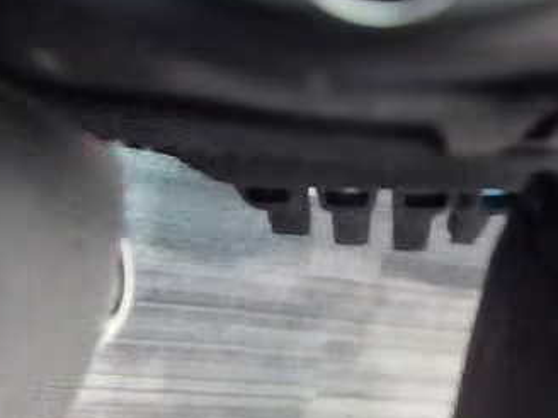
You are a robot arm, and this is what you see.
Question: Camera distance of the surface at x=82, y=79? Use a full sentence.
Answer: In camera coordinates, the surface at x=82, y=79 has a depth of 6.5 centimetres.

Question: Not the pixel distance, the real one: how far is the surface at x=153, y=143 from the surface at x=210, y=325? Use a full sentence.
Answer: As the crow flies, the surface at x=153, y=143 to the surface at x=210, y=325 is 53.7 centimetres.

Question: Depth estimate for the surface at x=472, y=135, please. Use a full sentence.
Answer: The photo places the surface at x=472, y=135 at a depth of 5.9 centimetres.

